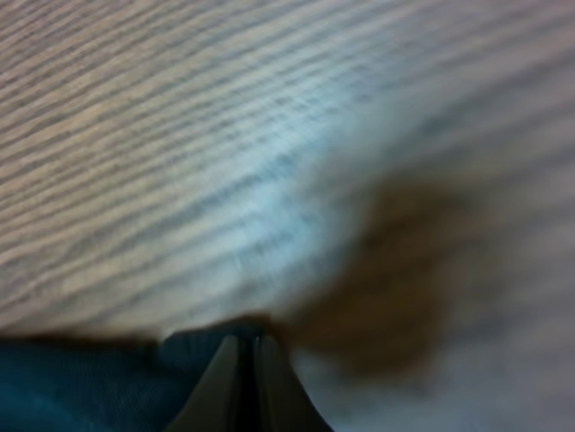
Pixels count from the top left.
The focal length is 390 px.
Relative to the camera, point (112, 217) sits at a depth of 4 in.
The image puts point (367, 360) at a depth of 4 in.
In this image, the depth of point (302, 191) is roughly 4 in.
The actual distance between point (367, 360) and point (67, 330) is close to 4 in.
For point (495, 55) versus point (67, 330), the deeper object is point (67, 330).
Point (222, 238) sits 4 in from the camera.
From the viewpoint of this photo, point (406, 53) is 4 in away.
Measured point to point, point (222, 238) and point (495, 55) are 3 in apart.
